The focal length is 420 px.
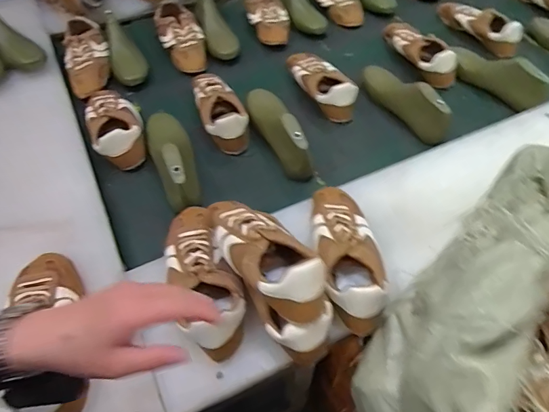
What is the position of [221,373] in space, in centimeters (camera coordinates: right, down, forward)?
(-7.4, 23.2, 57.9)

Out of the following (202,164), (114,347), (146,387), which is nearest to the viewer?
(114,347)

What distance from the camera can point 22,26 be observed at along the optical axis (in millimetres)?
1154

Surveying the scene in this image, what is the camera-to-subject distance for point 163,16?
3.614ft

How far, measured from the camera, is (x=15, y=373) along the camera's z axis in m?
0.30

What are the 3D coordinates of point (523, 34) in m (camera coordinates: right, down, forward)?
(0.668, -0.460, 1.120)

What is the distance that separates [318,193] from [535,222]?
34.9 cm

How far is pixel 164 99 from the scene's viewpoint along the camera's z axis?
1014 mm

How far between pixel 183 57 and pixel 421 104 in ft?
2.00

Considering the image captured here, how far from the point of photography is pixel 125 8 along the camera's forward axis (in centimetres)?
115.0

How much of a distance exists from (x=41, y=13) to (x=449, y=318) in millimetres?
1272

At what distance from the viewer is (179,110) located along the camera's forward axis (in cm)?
100.6

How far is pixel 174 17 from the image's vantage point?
1.09 meters

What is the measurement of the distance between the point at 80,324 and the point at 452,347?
13.15 inches

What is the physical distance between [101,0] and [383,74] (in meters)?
0.76

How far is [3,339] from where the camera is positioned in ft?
1.00

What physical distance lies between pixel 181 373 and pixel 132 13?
1.01 meters

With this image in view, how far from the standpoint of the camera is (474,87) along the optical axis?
1.03 m

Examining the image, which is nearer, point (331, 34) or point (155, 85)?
point (155, 85)

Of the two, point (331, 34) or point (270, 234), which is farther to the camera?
point (331, 34)

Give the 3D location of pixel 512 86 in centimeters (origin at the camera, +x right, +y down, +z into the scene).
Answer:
(55.3, -27.8, 96.9)

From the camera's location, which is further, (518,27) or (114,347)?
(518,27)

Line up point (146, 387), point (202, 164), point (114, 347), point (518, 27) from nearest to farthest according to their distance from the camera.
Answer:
point (114, 347)
point (146, 387)
point (202, 164)
point (518, 27)
